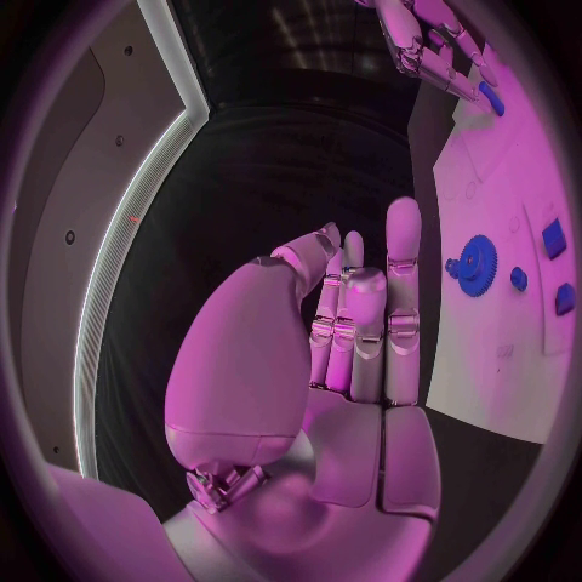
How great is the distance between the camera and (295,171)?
694 millimetres

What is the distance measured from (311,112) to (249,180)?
56.5 cm

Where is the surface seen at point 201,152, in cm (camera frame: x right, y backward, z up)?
(-69.2, -97.1, 85.0)

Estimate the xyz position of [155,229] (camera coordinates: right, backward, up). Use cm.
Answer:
(-96.4, -89.1, 34.6)

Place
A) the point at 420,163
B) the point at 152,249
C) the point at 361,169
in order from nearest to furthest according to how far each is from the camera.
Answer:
the point at 420,163, the point at 361,169, the point at 152,249

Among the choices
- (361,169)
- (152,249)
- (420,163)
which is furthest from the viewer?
(152,249)

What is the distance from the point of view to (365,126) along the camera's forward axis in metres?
0.686

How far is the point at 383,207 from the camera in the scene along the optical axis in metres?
0.565

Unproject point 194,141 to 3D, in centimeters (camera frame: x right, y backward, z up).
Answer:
(-87.3, -107.8, 107.1)

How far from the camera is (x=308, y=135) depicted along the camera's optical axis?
0.741 metres

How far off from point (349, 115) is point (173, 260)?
121.9cm

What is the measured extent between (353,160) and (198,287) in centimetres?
85.9

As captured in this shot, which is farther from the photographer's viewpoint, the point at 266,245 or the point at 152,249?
the point at 152,249

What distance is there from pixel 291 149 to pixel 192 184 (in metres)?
0.677

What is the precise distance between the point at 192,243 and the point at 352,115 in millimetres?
1089

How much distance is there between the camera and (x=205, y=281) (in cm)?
67.6

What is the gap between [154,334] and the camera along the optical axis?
69.1 centimetres

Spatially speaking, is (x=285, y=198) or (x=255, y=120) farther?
(x=255, y=120)

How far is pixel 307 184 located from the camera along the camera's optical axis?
661mm

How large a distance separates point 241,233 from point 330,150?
53.7 cm

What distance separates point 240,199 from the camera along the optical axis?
730 mm

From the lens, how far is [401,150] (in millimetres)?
607

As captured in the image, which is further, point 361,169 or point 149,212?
point 149,212
